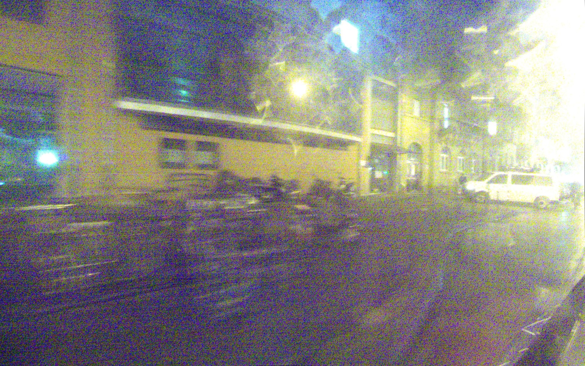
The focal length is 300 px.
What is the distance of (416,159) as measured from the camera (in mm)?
22065

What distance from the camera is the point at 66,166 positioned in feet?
29.2

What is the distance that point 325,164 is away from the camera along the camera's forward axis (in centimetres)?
1581

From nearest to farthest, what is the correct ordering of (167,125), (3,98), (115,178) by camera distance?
(115,178) < (167,125) < (3,98)

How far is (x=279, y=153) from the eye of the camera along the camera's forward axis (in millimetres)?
13895

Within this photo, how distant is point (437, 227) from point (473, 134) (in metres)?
19.4

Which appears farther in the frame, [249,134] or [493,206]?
[493,206]

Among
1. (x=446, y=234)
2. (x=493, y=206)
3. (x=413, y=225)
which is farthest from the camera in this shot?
(x=493, y=206)

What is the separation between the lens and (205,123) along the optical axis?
1162 cm

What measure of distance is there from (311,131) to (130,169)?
25.5ft

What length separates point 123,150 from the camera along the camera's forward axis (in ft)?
32.4

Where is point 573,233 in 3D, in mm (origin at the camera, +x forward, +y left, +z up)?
(8649, -8161, -1486)

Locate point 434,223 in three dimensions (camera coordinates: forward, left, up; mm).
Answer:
(9179, -4430, -1281)

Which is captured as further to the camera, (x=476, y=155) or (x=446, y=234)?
(x=476, y=155)

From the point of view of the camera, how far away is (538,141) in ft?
144

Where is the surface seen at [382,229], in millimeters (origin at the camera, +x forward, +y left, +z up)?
(7851, -2442, -1251)

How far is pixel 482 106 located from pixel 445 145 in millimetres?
9323

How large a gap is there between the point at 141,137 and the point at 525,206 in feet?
65.0

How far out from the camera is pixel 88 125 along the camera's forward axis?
9240mm

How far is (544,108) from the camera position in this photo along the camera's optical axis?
45.1 m

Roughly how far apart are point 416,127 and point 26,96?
21533mm

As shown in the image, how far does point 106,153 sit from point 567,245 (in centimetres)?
1277

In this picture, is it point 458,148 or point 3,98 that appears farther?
point 458,148
